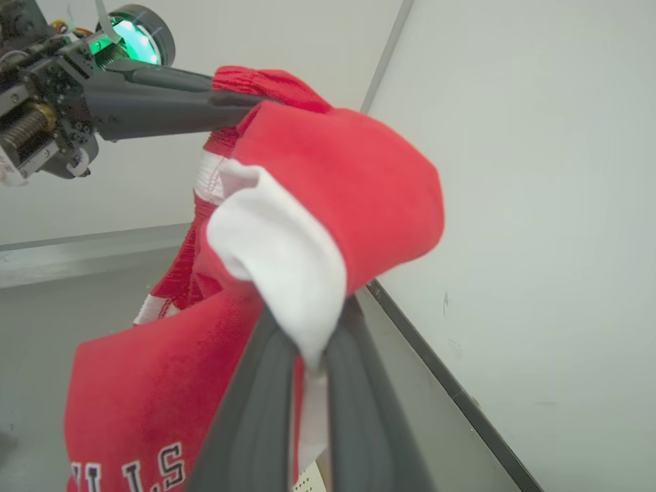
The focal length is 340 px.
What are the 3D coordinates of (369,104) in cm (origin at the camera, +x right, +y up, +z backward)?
(10.7, 37.1, -89.5)

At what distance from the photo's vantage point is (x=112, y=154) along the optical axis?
0.672 metres

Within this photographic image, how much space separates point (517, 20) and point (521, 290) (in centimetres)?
49.2

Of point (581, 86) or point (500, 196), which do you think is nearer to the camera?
point (581, 86)

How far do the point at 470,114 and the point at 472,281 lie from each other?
34.4 cm

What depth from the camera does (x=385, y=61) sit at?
84.4cm

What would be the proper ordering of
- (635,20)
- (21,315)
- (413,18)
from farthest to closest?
1. (413,18)
2. (21,315)
3. (635,20)

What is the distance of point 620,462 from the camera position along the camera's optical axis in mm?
588

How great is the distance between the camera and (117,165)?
691 mm

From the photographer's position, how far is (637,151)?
53.1 centimetres

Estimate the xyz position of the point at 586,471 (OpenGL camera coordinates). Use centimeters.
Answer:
(46.2, -40.3, -62.7)

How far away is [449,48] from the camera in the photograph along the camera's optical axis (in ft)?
2.370

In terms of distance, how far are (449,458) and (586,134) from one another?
704mm

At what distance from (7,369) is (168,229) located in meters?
0.477

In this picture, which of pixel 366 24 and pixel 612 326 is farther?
pixel 366 24

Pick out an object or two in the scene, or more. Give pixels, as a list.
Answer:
- cloth (294,272)

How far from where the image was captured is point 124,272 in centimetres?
78.0

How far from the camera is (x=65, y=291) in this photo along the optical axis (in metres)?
0.690
